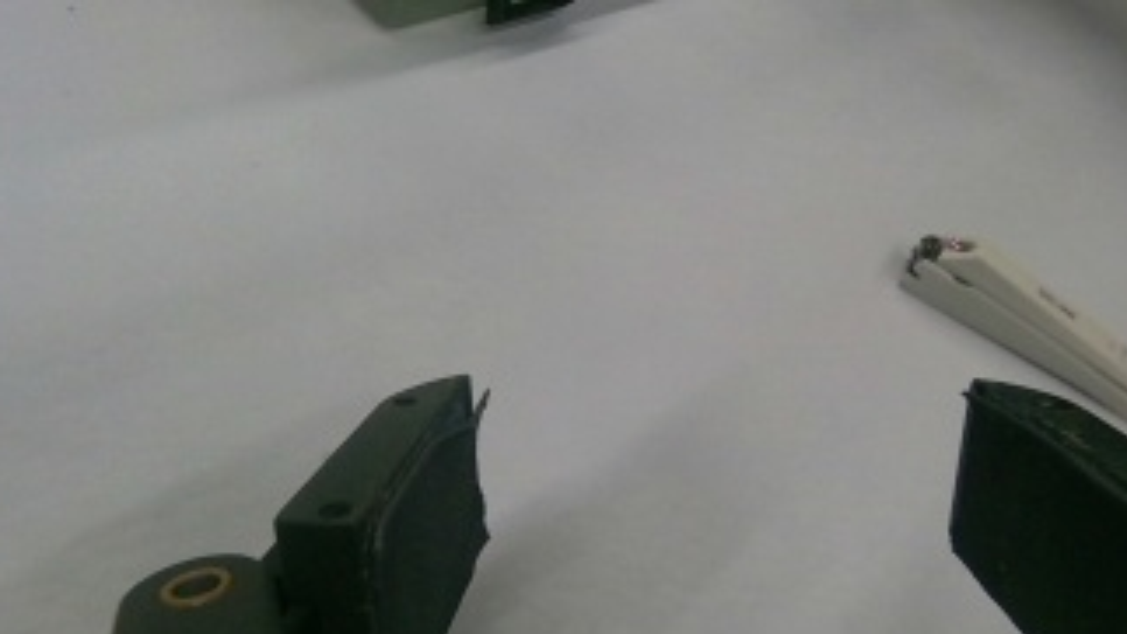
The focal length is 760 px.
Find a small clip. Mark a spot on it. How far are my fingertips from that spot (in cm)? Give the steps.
Where the fingertips would meet: at (709, 463), depth ≈ 11.2 cm
Small clip: at (964, 274), depth ≈ 17.9 cm
Ahead = object depth - fingertip depth = 17.9 - 11.2 = 6.7 cm
Right of the fingertips ≈ 6.7 cm
Down from the fingertips ≈ -4.1 cm
Distance = sqrt(ahead^2 + right^2 + down^2) = sqrt(6.7^2 + 6.7^2 + (-4.1)^2) = 10.3 cm
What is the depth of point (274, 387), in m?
0.13
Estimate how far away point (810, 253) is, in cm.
18.3
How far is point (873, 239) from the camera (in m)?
0.19
